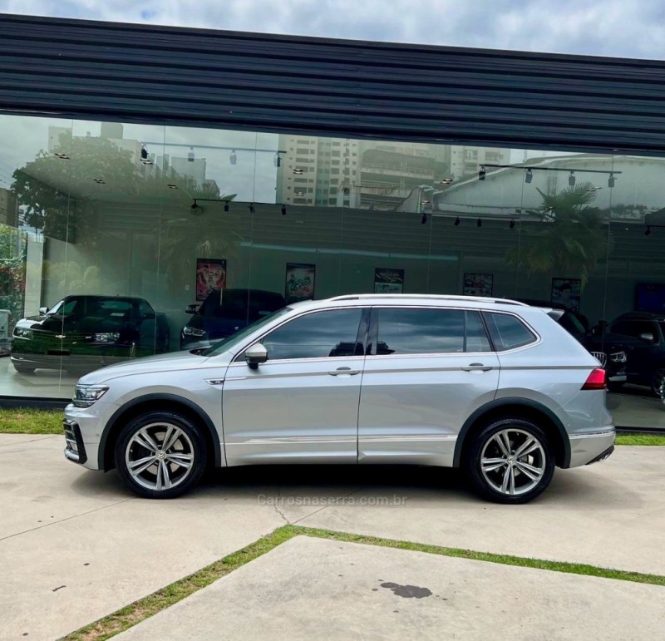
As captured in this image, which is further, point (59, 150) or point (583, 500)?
point (59, 150)

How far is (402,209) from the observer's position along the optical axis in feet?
32.9

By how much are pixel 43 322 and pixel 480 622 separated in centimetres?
835

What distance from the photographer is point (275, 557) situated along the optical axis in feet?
13.8

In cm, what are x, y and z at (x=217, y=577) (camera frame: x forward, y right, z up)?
(393, -68, -151)

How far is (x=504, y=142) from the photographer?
10219 mm

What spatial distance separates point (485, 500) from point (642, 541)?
1.28 meters

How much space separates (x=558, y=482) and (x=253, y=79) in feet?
23.7

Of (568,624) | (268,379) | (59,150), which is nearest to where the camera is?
(568,624)

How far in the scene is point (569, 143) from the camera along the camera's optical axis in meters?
10.2

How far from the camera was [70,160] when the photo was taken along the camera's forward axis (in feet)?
32.5

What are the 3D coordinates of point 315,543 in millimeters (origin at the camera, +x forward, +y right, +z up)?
(4492, -114, -1497)

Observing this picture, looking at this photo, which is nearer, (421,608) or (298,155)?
(421,608)

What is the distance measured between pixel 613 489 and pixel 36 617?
5.08 metres

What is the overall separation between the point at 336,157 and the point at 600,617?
25.5 feet

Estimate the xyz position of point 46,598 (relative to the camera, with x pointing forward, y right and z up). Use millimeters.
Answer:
(3590, -1533, -1491)

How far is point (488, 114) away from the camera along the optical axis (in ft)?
33.7

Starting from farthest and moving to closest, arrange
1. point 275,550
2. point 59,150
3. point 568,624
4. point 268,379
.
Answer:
point 59,150 > point 268,379 > point 275,550 > point 568,624

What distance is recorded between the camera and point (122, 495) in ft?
18.3

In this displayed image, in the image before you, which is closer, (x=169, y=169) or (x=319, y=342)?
(x=319, y=342)

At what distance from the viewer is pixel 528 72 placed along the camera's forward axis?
10.3 metres

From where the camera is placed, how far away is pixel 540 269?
10.1 metres

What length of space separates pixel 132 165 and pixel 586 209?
6826 mm
